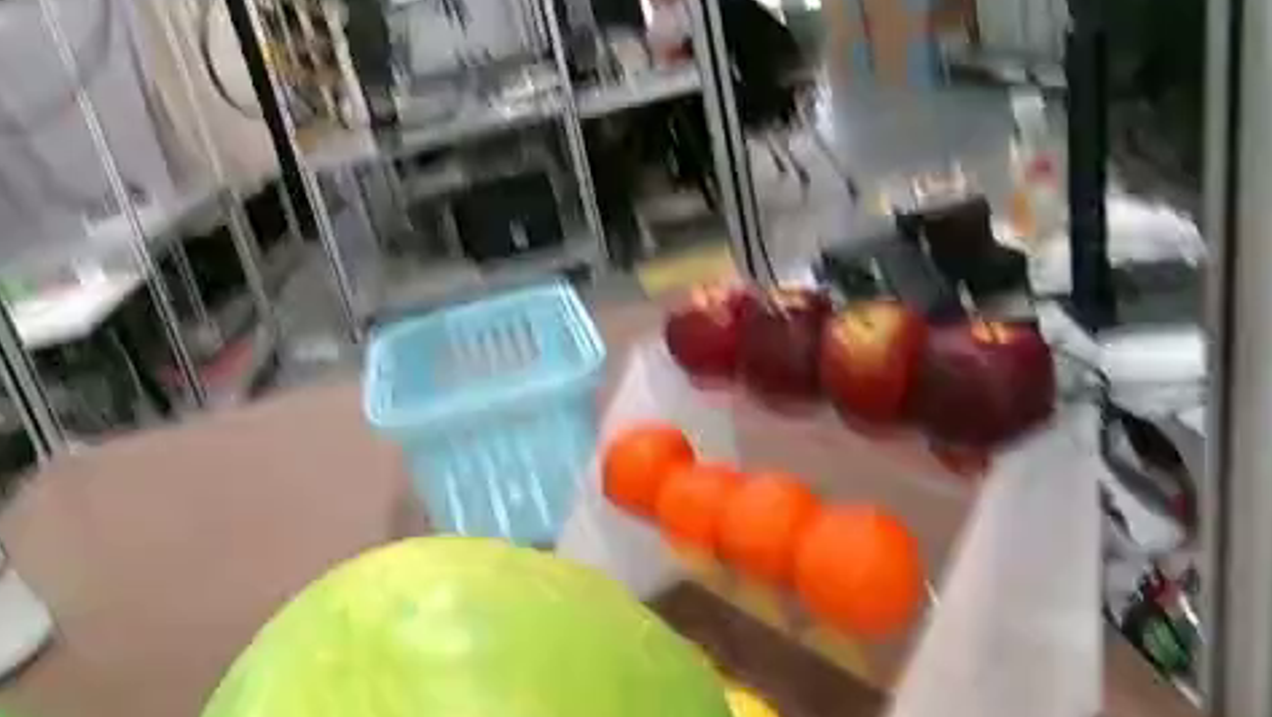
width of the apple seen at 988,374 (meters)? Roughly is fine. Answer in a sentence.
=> The span of the apple seen at 988,374 from edge to edge is 0.07 m.
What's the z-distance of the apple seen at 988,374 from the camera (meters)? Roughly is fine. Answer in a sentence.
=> The depth at the apple seen at 988,374 is 0.56 m.
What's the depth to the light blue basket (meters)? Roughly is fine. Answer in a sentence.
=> The estimated depth of the light blue basket from the camera is 0.94 m.
